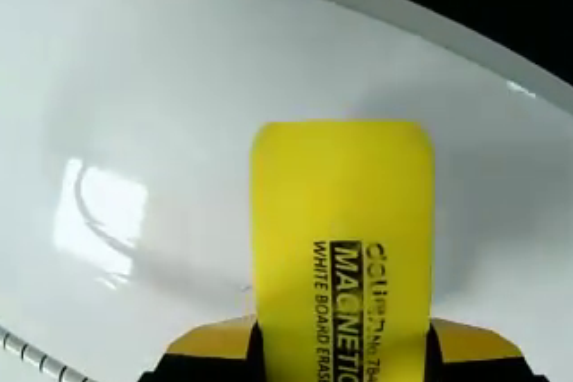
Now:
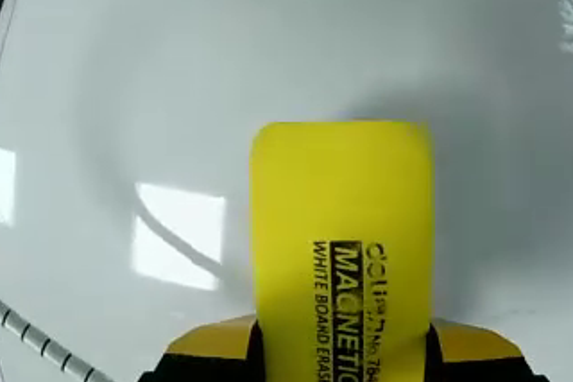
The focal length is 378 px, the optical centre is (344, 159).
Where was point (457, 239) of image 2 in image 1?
out of view
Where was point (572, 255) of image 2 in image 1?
out of view
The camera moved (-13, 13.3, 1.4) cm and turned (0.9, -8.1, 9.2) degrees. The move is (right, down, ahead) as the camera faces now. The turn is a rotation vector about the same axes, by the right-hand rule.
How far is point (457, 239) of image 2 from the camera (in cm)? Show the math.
Match in image 1: out of view, so can't triangulate
Estimated depth ~ 16.6 cm
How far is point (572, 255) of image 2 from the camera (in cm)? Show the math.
Match in image 1: out of view, so can't triangulate
Estimated depth ~ 16.5 cm
